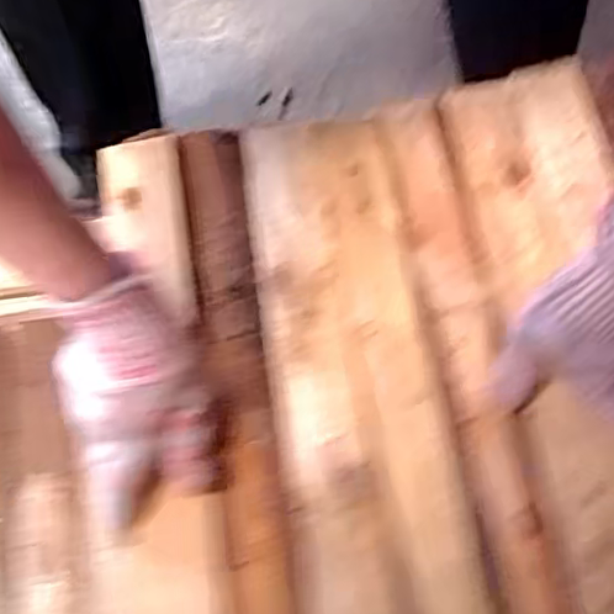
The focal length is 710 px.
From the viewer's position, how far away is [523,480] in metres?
0.42

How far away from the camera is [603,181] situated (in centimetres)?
50.3

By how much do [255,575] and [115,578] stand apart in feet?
0.38

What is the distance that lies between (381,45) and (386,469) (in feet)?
2.11

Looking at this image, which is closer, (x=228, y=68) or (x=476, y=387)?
(x=476, y=387)

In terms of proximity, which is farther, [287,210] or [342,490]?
[287,210]

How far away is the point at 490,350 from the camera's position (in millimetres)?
458

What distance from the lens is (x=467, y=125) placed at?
0.54 meters

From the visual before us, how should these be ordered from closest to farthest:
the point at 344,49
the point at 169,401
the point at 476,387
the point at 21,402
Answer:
the point at 169,401 → the point at 476,387 → the point at 21,402 → the point at 344,49

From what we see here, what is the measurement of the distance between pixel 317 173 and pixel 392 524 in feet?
0.84

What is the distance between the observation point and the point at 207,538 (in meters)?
0.43

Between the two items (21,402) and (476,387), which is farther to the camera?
(21,402)

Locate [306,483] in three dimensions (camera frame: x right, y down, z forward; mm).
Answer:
(0, 110, 433)

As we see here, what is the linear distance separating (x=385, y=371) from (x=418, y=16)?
61.9cm

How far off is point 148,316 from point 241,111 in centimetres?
53.6

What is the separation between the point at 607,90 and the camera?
554 millimetres

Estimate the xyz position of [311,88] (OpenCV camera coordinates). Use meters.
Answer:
(0.007, -0.261, 0.904)

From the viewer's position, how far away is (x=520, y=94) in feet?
1.78

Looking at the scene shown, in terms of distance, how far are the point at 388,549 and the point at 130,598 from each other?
0.18m

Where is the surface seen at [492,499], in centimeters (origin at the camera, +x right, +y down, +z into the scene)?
(11.3, 11.8, 41.9)

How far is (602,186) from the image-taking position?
50.3 centimetres

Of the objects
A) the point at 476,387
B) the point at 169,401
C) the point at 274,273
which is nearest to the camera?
the point at 169,401

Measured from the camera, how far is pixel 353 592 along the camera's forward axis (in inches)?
15.93
